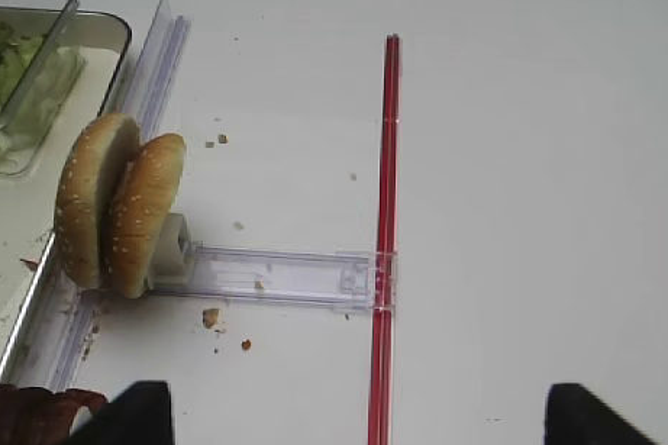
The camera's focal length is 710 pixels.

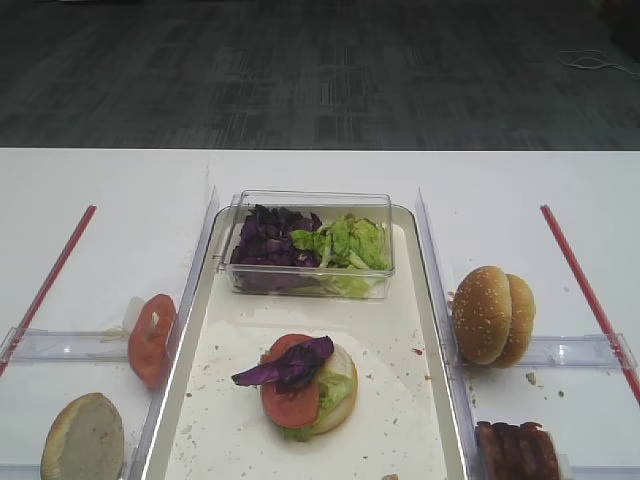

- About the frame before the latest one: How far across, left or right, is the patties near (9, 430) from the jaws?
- 13.7 cm to the left
